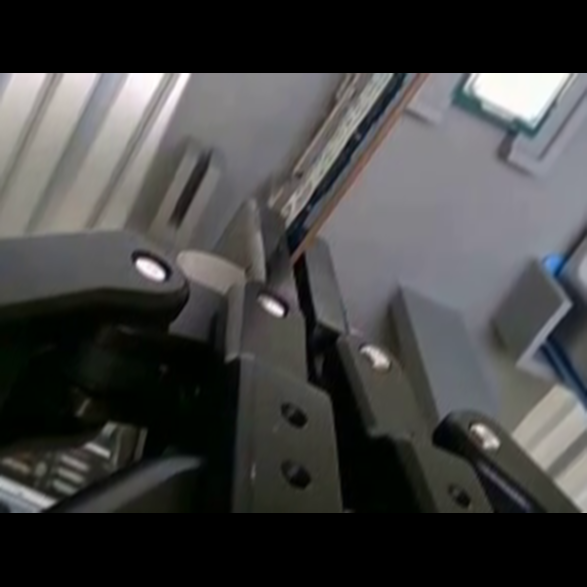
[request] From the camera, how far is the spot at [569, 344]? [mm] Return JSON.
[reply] {"result_mm": 315}
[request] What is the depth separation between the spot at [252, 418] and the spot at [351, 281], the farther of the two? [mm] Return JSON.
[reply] {"result_mm": 256}
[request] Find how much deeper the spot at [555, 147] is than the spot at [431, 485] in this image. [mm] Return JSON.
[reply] {"result_mm": 215}
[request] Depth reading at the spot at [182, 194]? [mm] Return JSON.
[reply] {"result_mm": 314}
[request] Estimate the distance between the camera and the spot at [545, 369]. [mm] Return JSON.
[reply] {"result_mm": 330}
